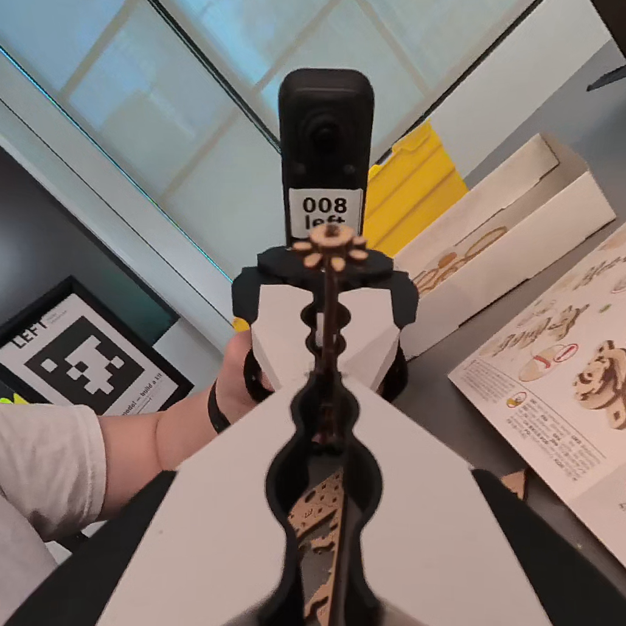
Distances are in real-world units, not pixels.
A straight line from the point at <504, 169> to the point at <280, 426> would be 43.3 cm long.
Seen from the camera, of the point at <568, 418> and the point at <258, 180> the further one is the point at <258, 180>.
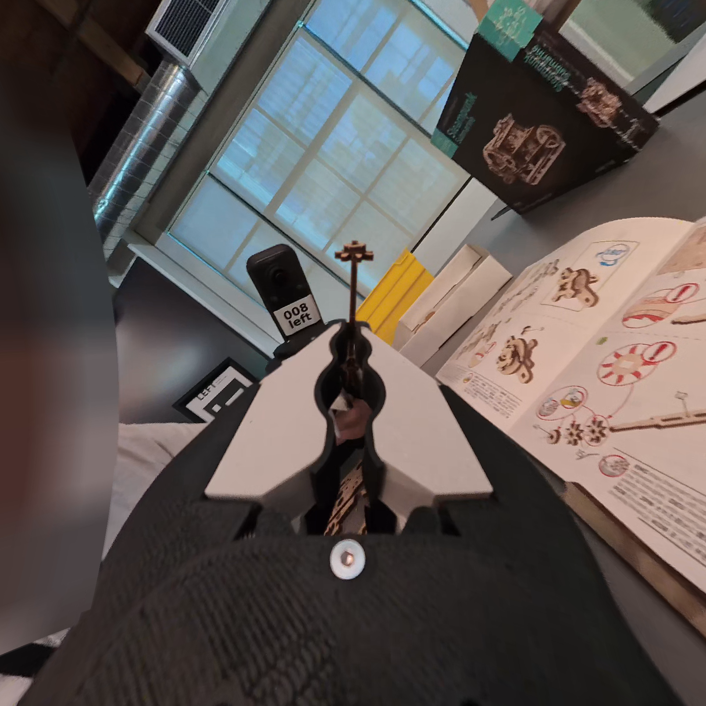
A straight line from the strip near <353, 290> to the point at <701, 51> would be 42.4 cm long.
Seen from the camera, of the silver ventilation duct near <141, 129> and the dark wall near <164, 343> the further one is the silver ventilation duct.
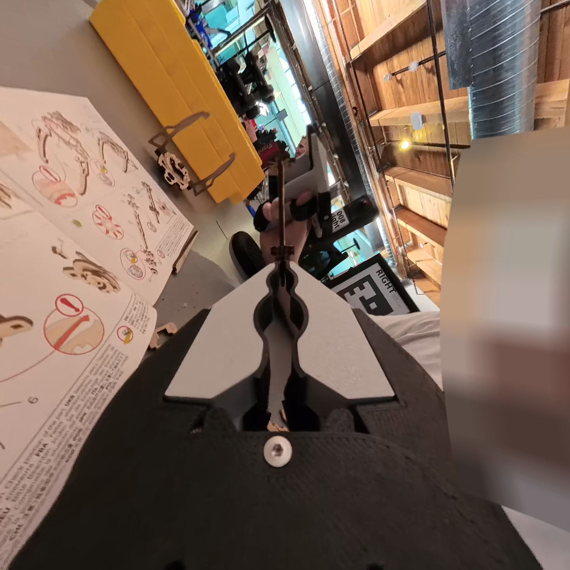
A straight line from the yellow bin near <172, 86> to the booklet near <61, 246> would be 35.2 cm long.
Seen from the camera, of the partly built gear assembly near <174, 171> and the booklet near <61, 246> the further one is the partly built gear assembly.
